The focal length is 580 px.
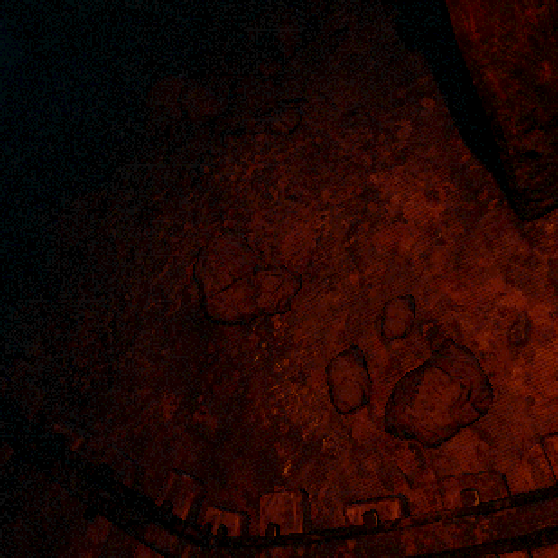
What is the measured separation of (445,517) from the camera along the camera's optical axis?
6.58ft

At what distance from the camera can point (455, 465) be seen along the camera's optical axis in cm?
220

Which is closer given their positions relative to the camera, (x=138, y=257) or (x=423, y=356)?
(x=423, y=356)

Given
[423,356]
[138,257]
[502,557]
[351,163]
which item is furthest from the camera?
[138,257]

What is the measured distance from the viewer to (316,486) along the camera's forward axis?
2414 mm

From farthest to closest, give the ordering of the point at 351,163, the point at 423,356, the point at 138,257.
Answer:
the point at 138,257 → the point at 351,163 → the point at 423,356

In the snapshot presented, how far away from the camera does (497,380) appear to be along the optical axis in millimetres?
2214

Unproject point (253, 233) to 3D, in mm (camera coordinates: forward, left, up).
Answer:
(2875, 121, 228)

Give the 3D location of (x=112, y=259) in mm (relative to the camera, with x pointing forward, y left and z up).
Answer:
(3399, 961, 121)

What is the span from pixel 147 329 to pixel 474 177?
1780mm

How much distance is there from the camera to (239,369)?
8.84 ft

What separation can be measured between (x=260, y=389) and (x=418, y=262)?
895mm

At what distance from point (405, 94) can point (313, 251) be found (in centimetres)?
100

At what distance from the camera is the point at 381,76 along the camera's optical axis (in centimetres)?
305

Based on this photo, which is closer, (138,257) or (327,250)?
(327,250)

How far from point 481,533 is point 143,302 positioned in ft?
6.48

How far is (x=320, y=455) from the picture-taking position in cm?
243

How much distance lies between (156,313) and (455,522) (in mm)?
1760

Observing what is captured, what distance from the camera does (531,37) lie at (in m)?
1.42

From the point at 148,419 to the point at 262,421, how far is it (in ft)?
2.14

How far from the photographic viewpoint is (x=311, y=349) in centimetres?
259

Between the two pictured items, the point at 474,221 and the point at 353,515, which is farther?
the point at 474,221

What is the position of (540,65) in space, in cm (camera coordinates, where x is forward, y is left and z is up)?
(153, -72, 58)
